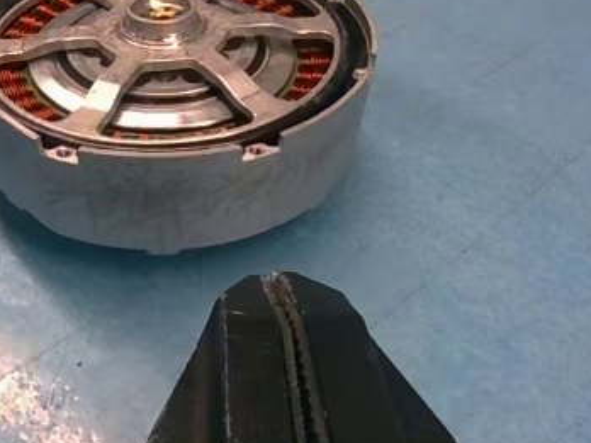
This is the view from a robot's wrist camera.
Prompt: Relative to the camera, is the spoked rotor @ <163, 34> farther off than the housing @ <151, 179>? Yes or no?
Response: yes

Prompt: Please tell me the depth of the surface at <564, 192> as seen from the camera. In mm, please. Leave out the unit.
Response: 181

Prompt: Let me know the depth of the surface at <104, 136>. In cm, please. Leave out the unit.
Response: 12.6

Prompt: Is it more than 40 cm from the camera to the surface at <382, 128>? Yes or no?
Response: no

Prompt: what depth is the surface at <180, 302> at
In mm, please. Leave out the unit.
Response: 143

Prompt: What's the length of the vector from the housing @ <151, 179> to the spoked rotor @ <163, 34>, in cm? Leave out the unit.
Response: 4.3

